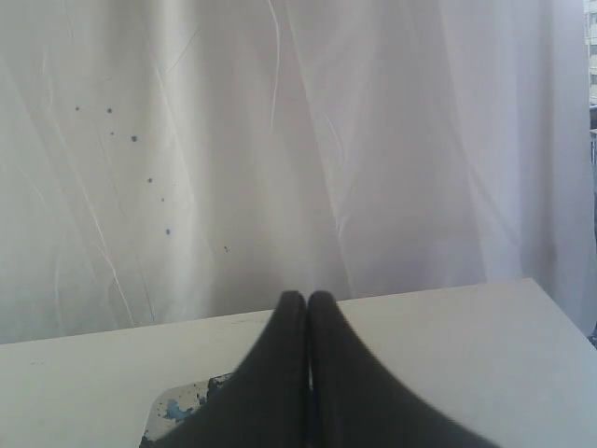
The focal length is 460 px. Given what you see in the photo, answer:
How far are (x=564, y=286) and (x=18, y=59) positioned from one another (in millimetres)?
1058

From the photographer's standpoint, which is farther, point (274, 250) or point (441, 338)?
point (274, 250)

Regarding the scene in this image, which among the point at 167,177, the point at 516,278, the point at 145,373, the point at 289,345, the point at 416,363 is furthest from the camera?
the point at 167,177

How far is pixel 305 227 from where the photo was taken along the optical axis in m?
0.853

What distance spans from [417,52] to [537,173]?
287 mm

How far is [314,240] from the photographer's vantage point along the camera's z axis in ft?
2.815

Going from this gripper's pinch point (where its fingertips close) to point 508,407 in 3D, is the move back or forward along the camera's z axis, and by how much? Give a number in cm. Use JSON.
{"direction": "forward", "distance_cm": 39.1}

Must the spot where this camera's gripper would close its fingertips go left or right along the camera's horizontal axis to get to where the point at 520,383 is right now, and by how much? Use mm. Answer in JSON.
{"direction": "right", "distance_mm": 259}

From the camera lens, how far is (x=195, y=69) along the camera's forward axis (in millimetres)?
802

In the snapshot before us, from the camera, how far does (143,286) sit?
3.046ft

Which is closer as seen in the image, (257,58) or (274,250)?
(257,58)

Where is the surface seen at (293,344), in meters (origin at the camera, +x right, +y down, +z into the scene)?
(-0.001, 0.028, 0.090)

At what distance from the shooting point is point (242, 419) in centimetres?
6.6

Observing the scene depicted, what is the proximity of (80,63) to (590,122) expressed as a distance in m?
0.869

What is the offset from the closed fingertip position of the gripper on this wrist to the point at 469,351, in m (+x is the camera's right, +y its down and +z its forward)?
(0.226, 0.162, 0.494)

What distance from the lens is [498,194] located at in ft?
2.628

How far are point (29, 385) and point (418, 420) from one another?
847 millimetres

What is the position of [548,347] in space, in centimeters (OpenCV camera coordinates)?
(32.0, 18.4, 59.4)

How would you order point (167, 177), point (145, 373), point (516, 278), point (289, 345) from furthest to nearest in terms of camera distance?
1. point (167, 177)
2. point (516, 278)
3. point (145, 373)
4. point (289, 345)

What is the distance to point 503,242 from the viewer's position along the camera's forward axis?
82.3 cm

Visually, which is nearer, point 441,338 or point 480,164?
point 441,338

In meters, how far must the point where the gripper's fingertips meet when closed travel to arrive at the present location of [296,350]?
0.032

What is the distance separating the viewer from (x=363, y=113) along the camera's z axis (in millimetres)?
792

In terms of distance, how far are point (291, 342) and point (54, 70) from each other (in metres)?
0.900

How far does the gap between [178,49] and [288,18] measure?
19.7cm

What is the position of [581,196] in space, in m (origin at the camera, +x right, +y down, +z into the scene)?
(0.478, -0.012, 0.781)

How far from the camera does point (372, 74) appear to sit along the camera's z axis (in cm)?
77.4
